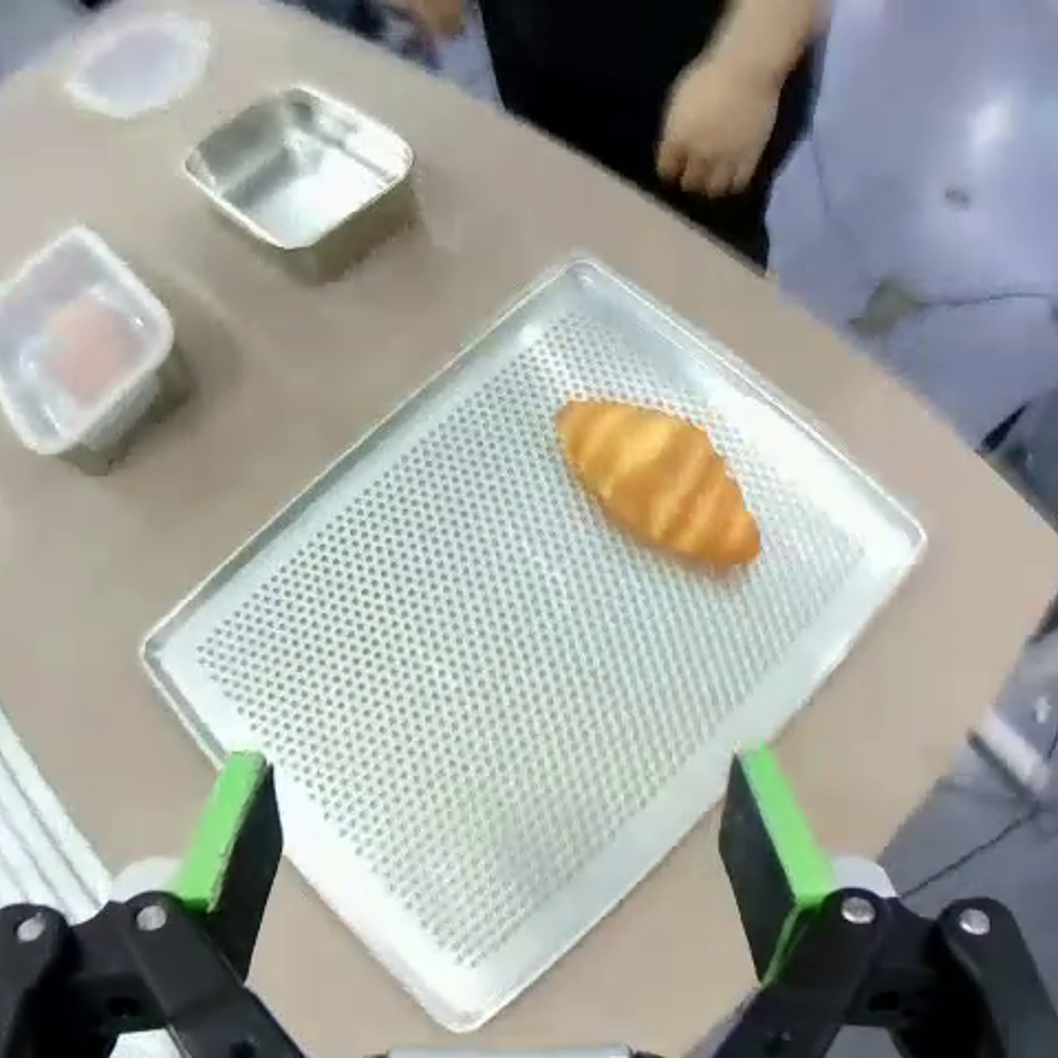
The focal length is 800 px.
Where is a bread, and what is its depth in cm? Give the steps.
Position in the image: (655, 483)
Edge pixels: (556, 423), (756, 531)
Size in pixels = sqrt((756 - 556)^2 + (531 - 423)^2) = 227 px
Actual size ≈ 13.5 cm
Distance = focal length * actual size / size in pixels = 800 * 13.5 / 227 = 47.6 cm
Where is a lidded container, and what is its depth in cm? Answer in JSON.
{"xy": [80, 351], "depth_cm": 56.7}
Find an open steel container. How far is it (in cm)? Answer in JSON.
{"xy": [303, 179], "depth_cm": 60.9}
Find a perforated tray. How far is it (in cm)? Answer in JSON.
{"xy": [455, 730], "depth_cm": 45.1}
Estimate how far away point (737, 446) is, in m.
0.491
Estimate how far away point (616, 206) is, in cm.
56.6
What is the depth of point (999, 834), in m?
1.161
